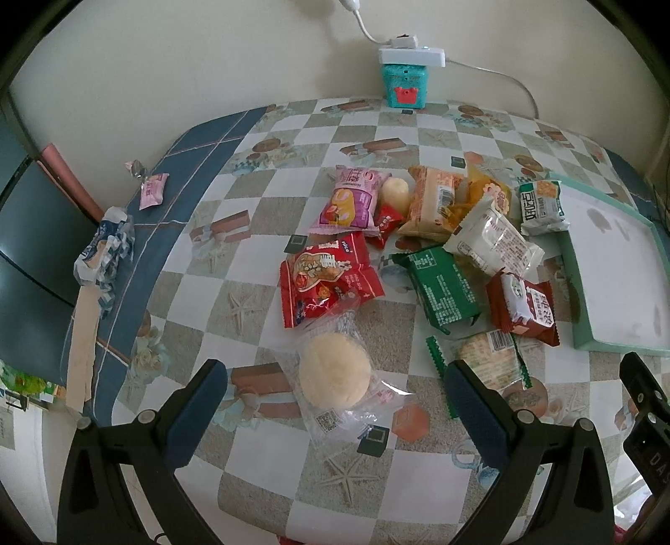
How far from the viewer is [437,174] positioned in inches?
9.29

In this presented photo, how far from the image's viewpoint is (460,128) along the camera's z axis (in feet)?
1.09

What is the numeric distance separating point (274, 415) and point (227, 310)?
0.381ft

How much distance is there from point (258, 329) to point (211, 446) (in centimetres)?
12.4

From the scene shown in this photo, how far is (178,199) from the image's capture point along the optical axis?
365 mm

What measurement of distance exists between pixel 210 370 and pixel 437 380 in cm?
16.8

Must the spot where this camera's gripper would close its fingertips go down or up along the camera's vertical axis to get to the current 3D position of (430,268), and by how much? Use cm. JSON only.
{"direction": "up", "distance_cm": 5.1}

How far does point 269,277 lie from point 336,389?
0.455 ft

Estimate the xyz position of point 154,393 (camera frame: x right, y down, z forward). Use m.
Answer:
(-0.199, 0.117, 0.216)

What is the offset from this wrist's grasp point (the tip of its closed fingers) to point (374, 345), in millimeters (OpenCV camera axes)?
(33, 13, 78)

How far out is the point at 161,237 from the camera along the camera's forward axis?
1.073 ft

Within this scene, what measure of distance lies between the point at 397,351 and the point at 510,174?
0.29 m

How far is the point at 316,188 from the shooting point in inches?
12.02

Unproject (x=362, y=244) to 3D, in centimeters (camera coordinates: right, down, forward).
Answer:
(2.5, -3.9, 22.6)

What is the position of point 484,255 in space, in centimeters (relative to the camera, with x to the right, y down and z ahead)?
(12.5, -2.8, 18.7)

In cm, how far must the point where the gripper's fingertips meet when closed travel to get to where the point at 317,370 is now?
4.8

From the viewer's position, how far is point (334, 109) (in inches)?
16.34

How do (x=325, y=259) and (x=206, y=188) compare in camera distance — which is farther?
(x=206, y=188)

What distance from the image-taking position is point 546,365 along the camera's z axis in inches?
6.56

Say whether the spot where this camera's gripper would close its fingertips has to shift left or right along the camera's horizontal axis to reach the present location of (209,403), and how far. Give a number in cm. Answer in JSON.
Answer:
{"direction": "left", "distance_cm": 4.7}

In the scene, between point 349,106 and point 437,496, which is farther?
point 349,106

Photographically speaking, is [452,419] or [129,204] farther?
[129,204]

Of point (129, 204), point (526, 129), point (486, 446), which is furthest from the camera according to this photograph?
point (129, 204)

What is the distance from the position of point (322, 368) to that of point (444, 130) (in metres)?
0.40

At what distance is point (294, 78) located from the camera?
0.41 m

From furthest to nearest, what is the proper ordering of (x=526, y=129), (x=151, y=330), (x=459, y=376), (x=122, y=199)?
(x=122, y=199) → (x=526, y=129) → (x=151, y=330) → (x=459, y=376)

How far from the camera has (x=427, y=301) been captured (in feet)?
0.63
